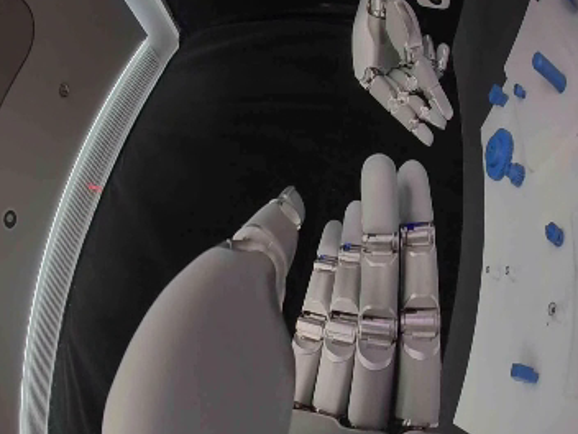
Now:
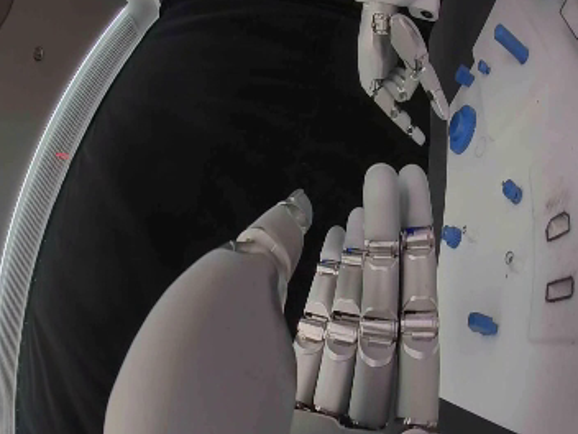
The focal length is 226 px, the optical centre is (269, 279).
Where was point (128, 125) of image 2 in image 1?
[155, 156]
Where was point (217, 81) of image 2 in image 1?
[241, 108]
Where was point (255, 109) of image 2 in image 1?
[281, 135]
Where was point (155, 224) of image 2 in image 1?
[186, 255]
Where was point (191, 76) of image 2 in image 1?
[215, 104]
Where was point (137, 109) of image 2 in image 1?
[163, 139]
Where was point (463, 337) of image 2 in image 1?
[506, 386]
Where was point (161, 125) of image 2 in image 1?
[188, 155]
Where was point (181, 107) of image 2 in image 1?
[207, 136]
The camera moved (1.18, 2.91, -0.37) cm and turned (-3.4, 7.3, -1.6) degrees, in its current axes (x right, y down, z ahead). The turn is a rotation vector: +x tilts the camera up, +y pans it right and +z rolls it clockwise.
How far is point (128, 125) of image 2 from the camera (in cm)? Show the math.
Same point in image 1: (155, 156)
Lens distortion: too large to triangulate
Depth by eye ~ 73.6 cm
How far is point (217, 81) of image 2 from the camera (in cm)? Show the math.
Same point in image 1: (241, 108)
Lens distortion: too large to triangulate
Depth by eye ~ 69.3 cm
